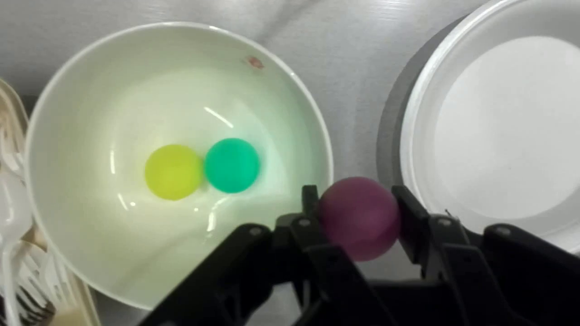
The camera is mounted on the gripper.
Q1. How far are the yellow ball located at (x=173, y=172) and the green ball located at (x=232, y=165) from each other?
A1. 1.7 in.

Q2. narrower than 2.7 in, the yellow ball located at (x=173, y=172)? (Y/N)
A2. Y.

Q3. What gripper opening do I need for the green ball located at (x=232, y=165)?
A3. 1.6 in.

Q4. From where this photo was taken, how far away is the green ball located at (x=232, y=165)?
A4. 9.1 in.

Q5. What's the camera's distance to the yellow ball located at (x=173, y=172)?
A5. 9.3 in.

